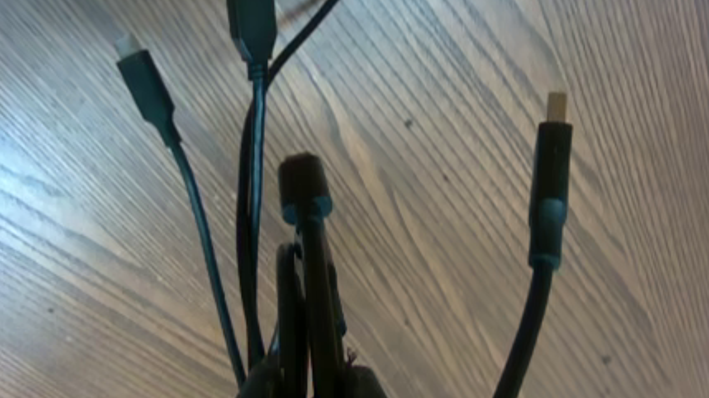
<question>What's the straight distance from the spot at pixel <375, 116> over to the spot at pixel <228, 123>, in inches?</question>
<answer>3.4 in.</answer>
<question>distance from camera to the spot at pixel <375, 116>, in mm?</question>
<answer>318 mm.</answer>
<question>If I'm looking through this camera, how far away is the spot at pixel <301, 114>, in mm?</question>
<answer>308 mm.</answer>
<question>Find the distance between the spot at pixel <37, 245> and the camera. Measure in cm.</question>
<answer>31.9 cm.</answer>
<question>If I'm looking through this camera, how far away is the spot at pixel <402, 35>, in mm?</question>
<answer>296 mm.</answer>
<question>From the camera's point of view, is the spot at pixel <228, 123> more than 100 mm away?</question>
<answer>Yes.</answer>
